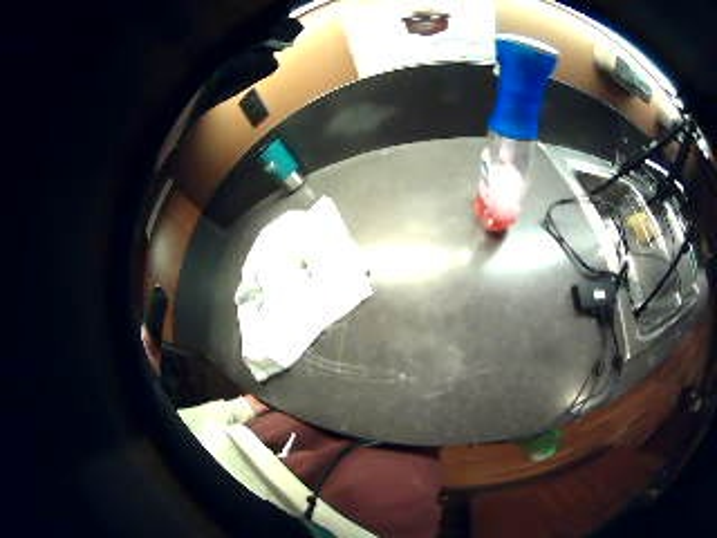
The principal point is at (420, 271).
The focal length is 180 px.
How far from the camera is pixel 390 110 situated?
12.97 inches

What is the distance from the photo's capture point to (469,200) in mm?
316

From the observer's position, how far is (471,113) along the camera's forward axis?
328 millimetres

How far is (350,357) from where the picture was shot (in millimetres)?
250
